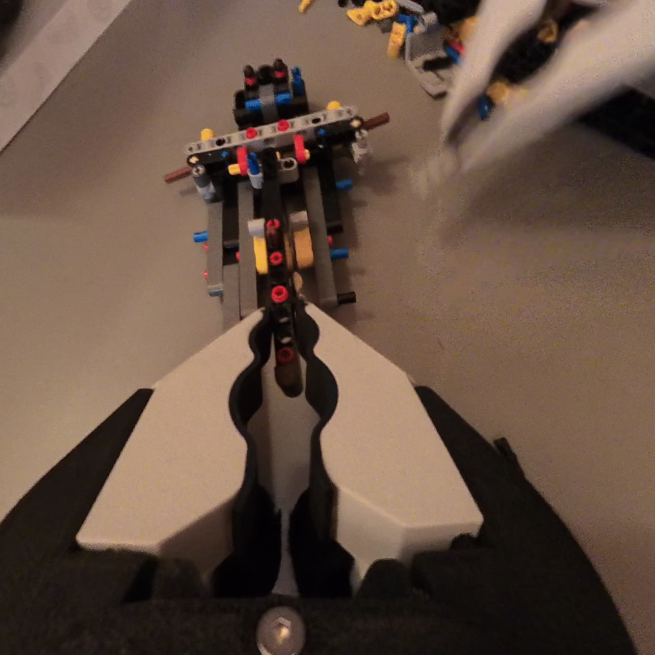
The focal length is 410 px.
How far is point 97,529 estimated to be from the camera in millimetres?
60

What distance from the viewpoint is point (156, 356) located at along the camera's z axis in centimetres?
18.7

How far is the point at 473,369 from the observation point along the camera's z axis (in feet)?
0.623

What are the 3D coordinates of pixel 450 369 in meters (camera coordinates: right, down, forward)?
(0.053, 0.020, 0.189)

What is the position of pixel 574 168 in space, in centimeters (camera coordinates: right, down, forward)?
(12.8, -8.2, 23.6)

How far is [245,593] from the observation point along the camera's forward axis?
15.0 cm

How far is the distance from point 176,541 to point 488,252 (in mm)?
197

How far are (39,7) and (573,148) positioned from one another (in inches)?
12.30

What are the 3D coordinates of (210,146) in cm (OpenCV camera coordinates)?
(-5.9, -8.7, 20.2)

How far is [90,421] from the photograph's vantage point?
0.570 ft

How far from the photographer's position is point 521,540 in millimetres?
66

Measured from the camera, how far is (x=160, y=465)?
0.237 feet

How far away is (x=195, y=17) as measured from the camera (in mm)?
283

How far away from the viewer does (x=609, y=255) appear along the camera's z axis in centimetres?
21.5

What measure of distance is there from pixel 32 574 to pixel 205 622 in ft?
0.092
